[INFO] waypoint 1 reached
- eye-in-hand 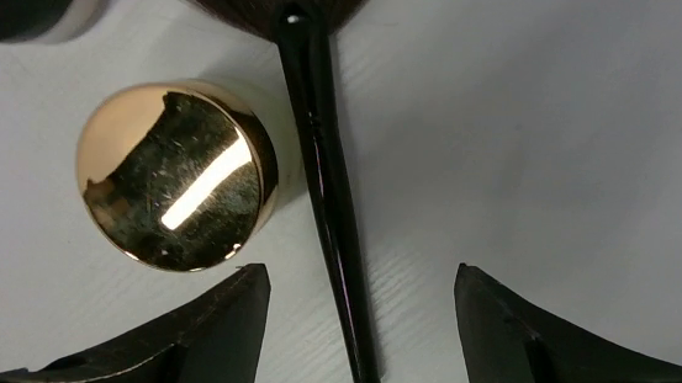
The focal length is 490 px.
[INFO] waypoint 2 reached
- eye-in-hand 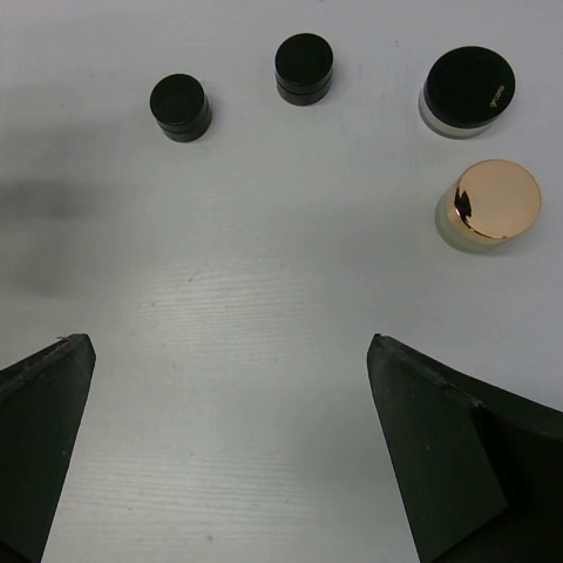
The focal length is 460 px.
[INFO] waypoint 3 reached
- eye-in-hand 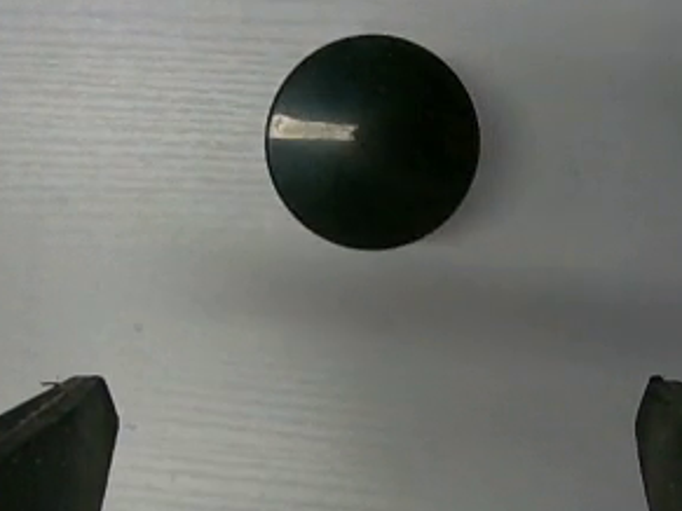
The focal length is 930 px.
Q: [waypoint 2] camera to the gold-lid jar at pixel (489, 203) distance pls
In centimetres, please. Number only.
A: 30.3
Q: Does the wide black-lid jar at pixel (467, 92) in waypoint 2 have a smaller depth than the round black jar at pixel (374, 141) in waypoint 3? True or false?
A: false
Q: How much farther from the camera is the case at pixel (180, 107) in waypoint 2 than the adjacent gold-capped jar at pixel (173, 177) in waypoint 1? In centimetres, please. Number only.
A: 22.8
